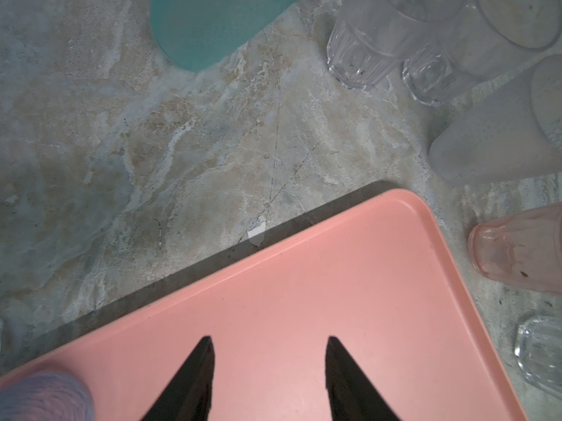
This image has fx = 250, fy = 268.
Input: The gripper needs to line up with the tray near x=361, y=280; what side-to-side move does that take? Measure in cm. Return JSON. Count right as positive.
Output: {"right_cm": 8.2}
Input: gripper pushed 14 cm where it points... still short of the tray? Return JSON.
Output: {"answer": false}
